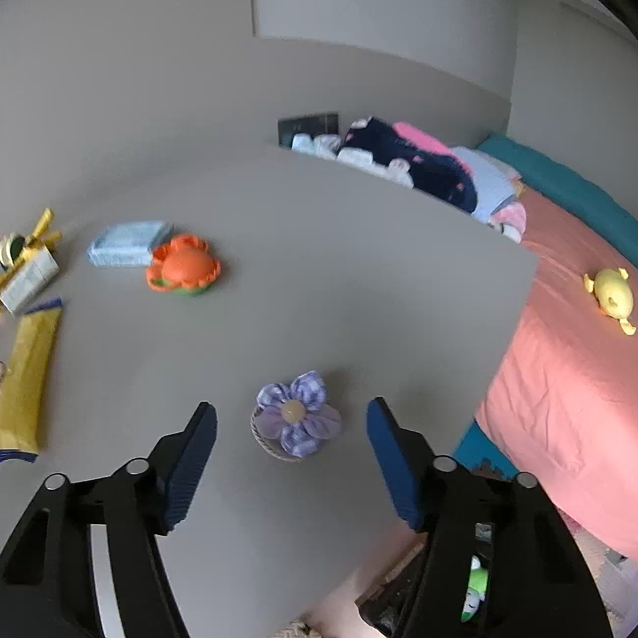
From the camera's perspective, is 'to the left of the purple fabric flower near (297, 415)' a wrong description of where the orange toy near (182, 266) is? Format: JSON
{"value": "no"}

If this picture were rotated 90 degrees clockwise, which of the purple fabric flower near (297, 415) or the orange toy would be further left? Format: JSON
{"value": "the purple fabric flower"}

Which side of the orange toy is the inner side, facing the purple fabric flower near (297, 415), in the image, right or left? Format: JSON
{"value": "right"}

